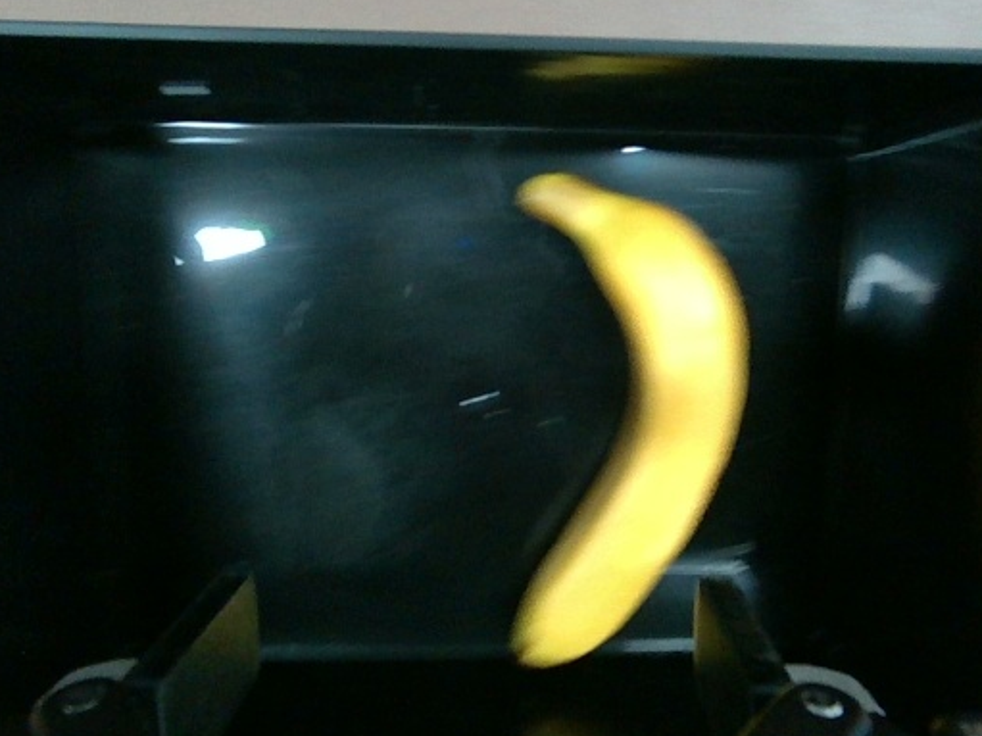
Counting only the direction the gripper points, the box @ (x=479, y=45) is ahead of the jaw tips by 3.5 cm.
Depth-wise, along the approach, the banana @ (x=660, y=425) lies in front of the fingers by 10.2 cm.
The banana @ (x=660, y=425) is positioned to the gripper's right.
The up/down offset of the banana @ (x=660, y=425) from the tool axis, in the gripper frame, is 2.2 cm up.
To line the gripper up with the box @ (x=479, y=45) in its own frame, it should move 0.1 cm left and 13.3 cm up.
